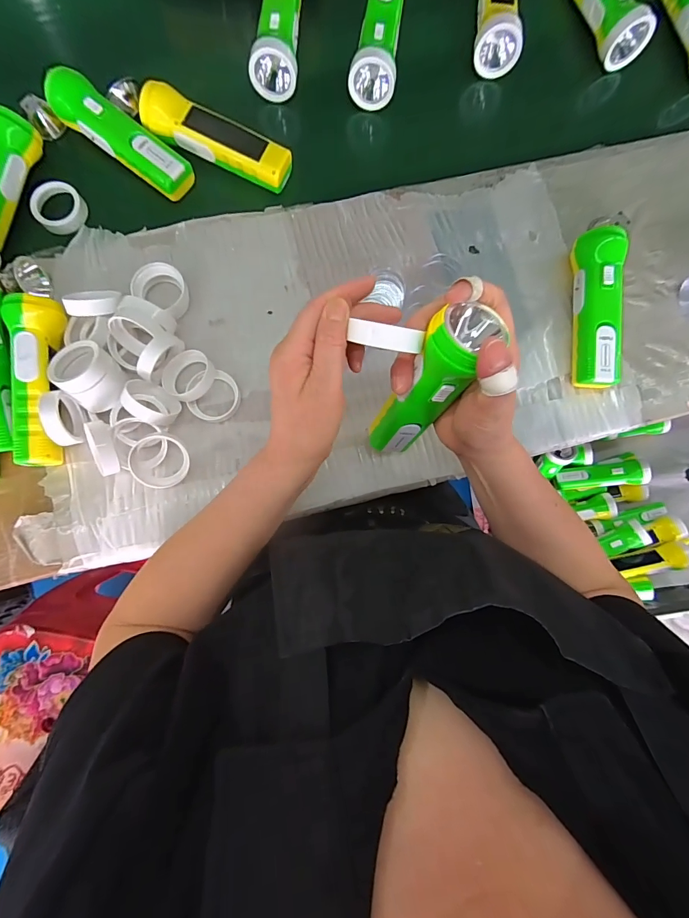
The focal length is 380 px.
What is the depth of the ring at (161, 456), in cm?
38.6
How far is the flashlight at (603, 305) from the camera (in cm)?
42.0
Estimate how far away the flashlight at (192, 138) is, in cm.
41.2
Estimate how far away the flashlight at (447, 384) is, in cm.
30.6
